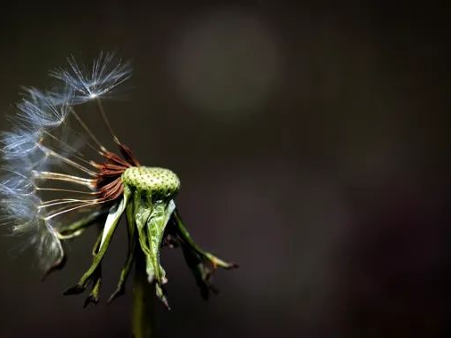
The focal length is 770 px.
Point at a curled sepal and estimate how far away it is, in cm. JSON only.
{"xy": [101, 246], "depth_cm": 11.0}
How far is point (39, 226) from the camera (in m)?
0.125
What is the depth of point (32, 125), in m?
0.130
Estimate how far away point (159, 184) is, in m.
0.110
